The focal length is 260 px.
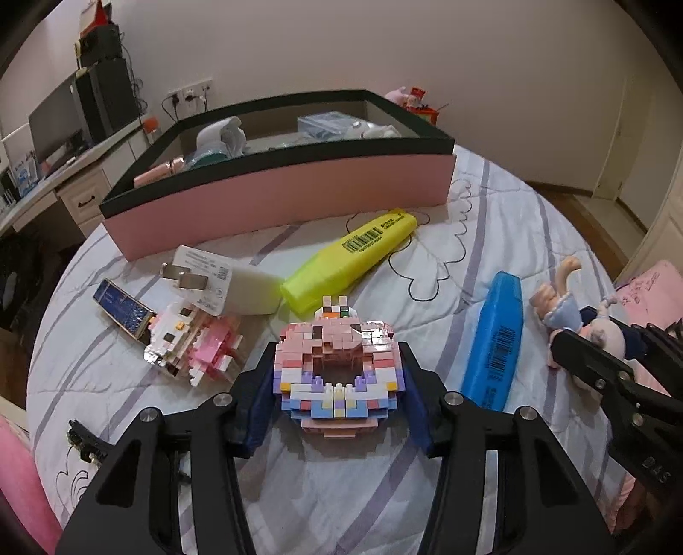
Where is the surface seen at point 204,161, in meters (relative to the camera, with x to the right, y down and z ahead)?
(-0.096, -0.088, 0.161)

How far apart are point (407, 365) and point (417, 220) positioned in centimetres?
12.3

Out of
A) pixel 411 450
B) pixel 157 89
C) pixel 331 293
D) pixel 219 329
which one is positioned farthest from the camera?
pixel 157 89

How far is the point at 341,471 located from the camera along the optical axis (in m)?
0.09

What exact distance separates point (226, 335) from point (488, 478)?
0.445 ft

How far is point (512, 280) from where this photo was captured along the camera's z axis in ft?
0.42

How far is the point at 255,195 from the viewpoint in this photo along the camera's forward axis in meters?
0.17

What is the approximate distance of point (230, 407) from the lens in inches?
2.83

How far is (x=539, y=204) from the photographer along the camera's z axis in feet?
0.67

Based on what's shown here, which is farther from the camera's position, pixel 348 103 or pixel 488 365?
pixel 348 103

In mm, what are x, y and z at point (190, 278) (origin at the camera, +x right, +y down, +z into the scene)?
(-60, -1, 98)

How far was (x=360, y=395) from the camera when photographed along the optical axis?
0.09 meters

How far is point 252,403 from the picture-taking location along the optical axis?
0.08 meters

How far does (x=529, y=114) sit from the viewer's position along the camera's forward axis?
1178 millimetres

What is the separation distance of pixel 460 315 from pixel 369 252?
0.06 metres

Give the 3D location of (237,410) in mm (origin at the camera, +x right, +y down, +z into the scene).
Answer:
(-31, 42, 73)

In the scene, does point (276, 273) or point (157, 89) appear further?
point (157, 89)

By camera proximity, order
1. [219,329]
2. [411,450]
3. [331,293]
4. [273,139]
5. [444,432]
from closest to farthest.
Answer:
[444,432] → [411,450] → [219,329] → [331,293] → [273,139]

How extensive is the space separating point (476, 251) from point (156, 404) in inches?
8.51

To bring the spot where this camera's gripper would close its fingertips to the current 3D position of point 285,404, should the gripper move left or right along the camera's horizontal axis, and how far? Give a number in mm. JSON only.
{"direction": "left", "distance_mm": 18}

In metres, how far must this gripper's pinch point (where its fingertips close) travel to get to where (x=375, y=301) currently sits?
0.03

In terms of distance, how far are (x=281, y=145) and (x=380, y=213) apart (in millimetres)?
179

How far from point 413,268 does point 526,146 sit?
2.11m

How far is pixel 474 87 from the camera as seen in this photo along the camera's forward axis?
106.9cm

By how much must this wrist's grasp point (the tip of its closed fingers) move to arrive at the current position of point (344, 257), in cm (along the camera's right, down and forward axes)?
(0.5, -4.8, 1.5)

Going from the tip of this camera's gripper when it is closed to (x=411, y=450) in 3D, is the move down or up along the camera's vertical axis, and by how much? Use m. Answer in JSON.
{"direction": "down", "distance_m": 0.036}

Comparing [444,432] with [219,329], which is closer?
[444,432]
